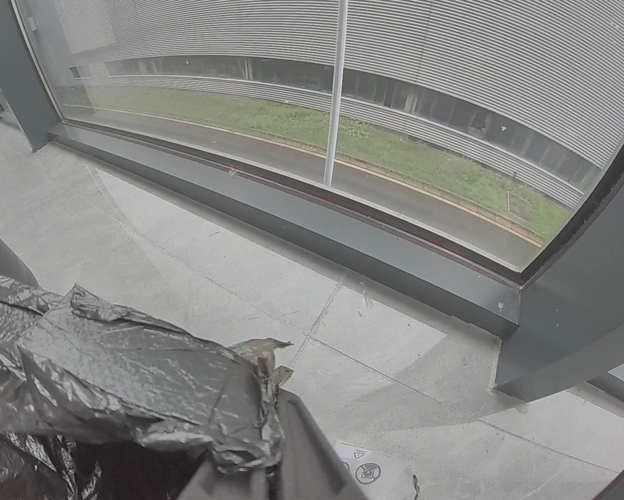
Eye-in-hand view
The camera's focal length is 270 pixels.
How far from the camera would you say the point at (307,315) is?
Options: 21.6 inches | 13.8 inches
13.8 inches
Tell me how far into the scene the point at (80,271) sits, measured from the camera.
Options: 14.1 inches | 28.7 inches | 58.4 inches
14.1 inches
The point at (243,187) and the point at (360,362): which is further from the camera?
Options: the point at (243,187) | the point at (360,362)
the point at (243,187)
